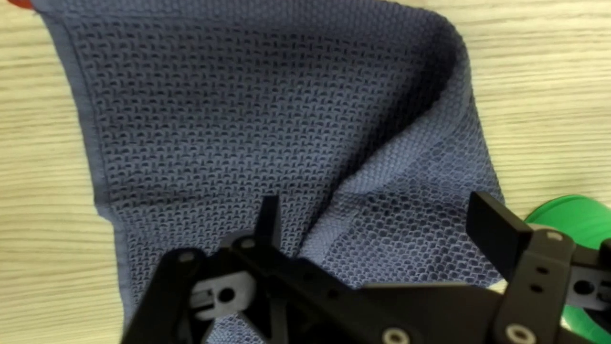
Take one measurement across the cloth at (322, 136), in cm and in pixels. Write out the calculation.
Real span ~ 18.7 cm
Opposite edges: (88, 159), (478, 121)
Span in the image = sqrt((478 - 88)**2 + (159 - 121)**2) = 392 px
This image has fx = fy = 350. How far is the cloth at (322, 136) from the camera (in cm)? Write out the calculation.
Depth = focal length * real span / span in the image = 350 * 18.7 / 392 = 16.7 cm
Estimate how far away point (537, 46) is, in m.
0.169
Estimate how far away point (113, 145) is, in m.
0.167
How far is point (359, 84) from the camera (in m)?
0.167
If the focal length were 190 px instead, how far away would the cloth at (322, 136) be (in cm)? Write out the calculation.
Depth = focal length * real span / span in the image = 190 * 18.7 / 392 = 9.1 cm
